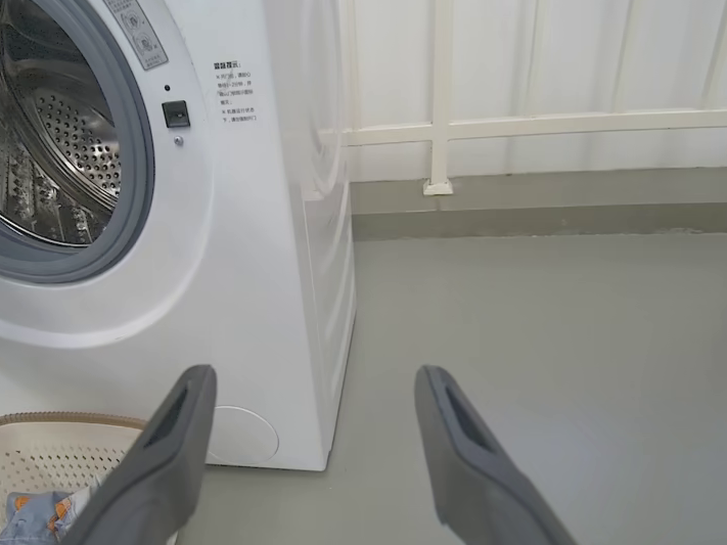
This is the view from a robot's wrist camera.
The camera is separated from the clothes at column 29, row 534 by 47 cm.
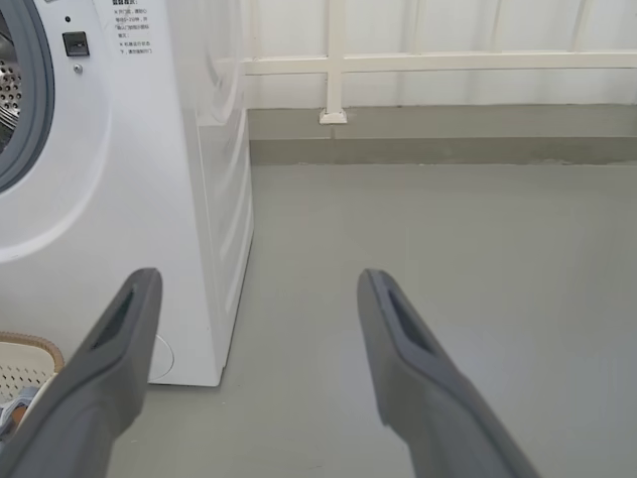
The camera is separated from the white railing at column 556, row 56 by 114 cm.
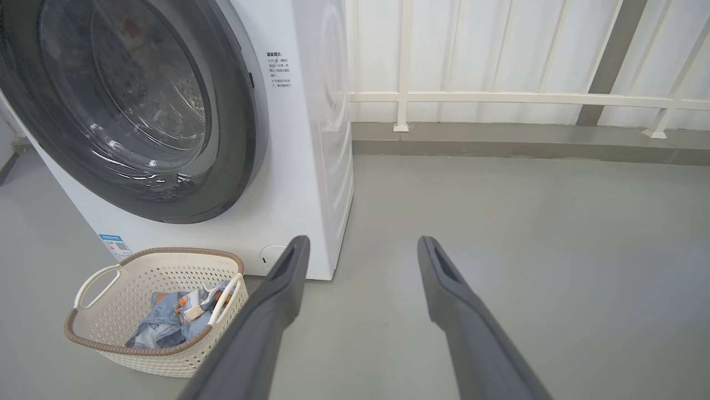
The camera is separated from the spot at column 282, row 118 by 42 cm.
